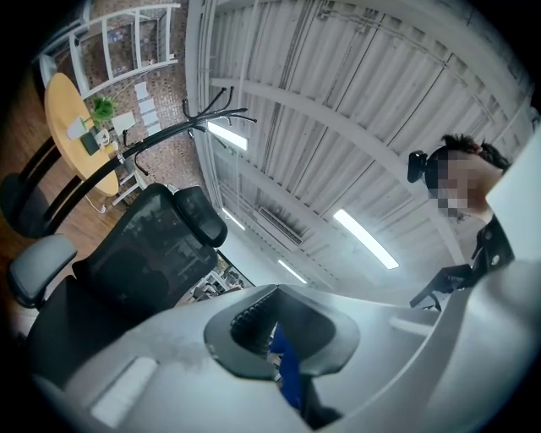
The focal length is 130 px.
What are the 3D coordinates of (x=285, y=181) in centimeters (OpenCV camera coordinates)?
(23.3, -73.3, 246.3)

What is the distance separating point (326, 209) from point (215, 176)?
3.05m

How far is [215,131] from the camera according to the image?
191.5 cm

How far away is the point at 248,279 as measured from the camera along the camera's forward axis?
391.8cm

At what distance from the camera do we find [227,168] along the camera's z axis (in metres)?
3.11

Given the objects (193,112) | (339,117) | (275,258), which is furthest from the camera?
(275,258)

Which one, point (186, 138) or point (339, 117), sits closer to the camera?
point (339, 117)

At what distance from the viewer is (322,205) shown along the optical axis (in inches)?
88.84

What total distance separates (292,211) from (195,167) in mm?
2882

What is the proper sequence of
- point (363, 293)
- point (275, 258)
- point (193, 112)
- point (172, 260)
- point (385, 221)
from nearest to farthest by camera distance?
point (172, 260), point (385, 221), point (193, 112), point (363, 293), point (275, 258)

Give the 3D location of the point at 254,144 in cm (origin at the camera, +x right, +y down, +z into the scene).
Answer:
(-37.2, -147.7, 231.3)

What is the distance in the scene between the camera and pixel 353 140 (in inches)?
43.42

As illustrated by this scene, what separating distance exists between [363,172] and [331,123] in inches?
30.43

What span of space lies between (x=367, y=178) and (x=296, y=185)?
1.23 meters

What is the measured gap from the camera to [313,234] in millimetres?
2872

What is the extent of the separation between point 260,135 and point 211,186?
2391 millimetres

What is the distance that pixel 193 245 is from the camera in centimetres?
55.9

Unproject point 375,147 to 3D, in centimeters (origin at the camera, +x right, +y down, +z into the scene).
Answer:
(104.8, -72.8, 100.1)

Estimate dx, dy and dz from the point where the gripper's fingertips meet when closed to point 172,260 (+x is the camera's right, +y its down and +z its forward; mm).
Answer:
(-461, 139, 361)

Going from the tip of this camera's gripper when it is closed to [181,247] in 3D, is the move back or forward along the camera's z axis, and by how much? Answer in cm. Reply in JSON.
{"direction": "forward", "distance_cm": 39.8}

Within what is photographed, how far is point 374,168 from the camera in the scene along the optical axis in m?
1.32

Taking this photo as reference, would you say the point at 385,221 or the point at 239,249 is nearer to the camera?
the point at 385,221

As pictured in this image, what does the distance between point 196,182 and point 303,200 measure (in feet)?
10.17

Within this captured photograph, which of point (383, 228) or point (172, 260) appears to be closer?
point (172, 260)

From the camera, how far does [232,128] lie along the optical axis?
2253mm

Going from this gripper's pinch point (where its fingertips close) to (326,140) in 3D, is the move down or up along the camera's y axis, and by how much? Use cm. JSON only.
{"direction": "up", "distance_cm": 111.4}

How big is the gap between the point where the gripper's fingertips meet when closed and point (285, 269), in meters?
4.31
